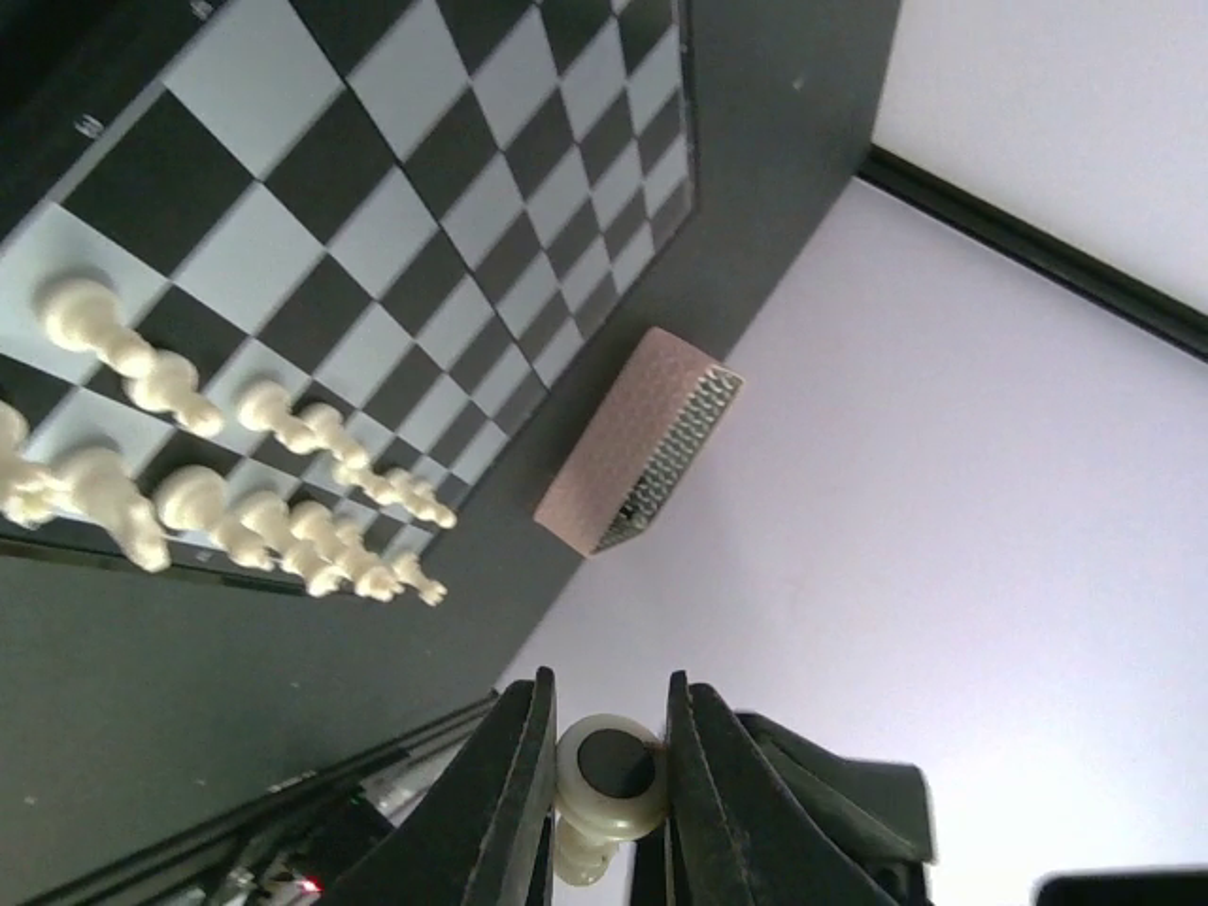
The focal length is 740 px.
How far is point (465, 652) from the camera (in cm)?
62.1
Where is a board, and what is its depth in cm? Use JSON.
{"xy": [387, 208], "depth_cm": 21.5}
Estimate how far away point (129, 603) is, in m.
0.246
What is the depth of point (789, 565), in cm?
78.5
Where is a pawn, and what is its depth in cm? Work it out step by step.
Location: (78, 312)
Edge pixels: (43, 296), (153, 351)
Span in pixels = √((153 − 43)² + (351 − 296)²) = 123 px
Actual span ≈ 2.5 cm
Depth = focal length × actual span / span in pixels = 740 × 2.5 / 123 = 15.0 cm
